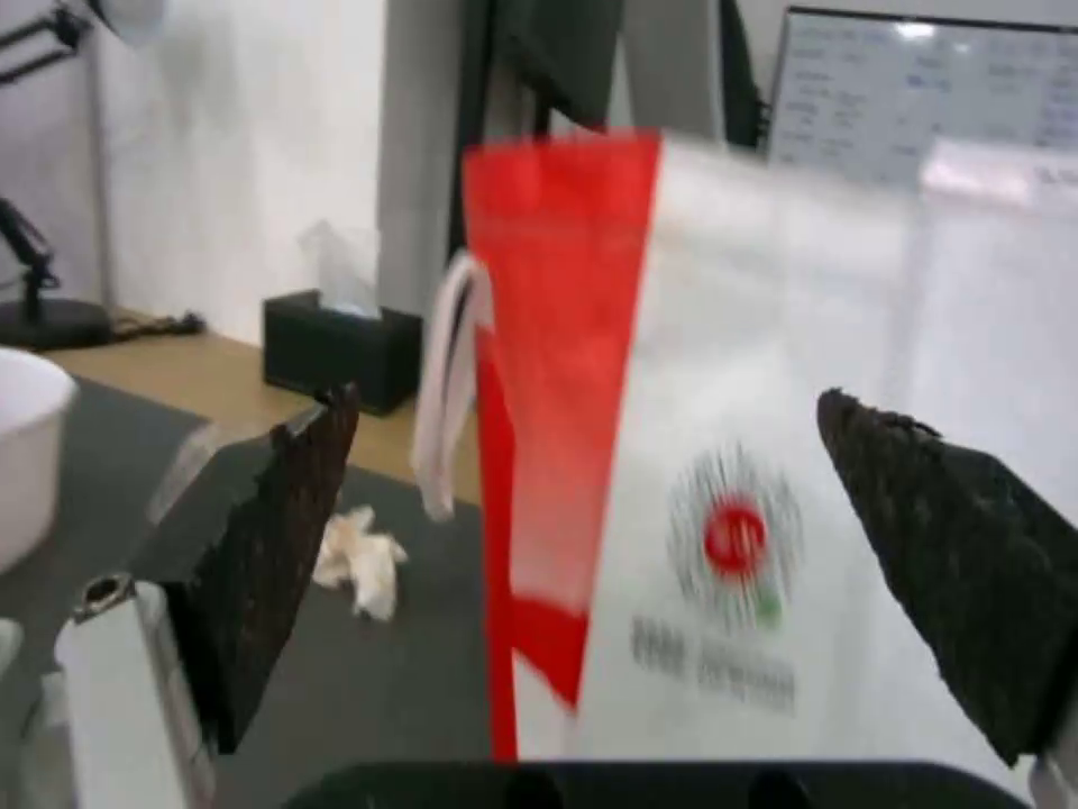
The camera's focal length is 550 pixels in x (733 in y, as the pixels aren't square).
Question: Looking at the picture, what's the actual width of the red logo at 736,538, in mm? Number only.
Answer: 21

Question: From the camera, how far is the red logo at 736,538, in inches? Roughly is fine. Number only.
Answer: 7

